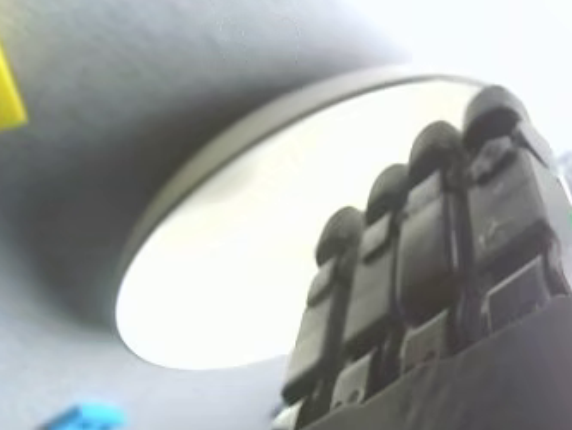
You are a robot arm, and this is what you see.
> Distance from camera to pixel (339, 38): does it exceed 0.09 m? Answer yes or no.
yes
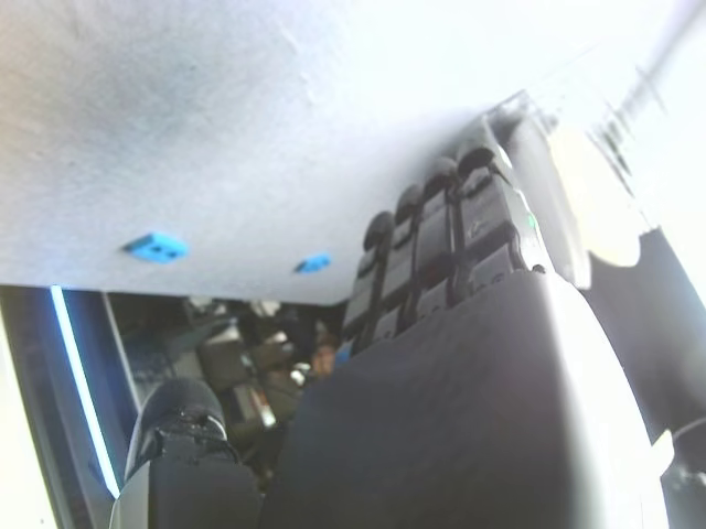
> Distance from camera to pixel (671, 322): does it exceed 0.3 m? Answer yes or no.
yes
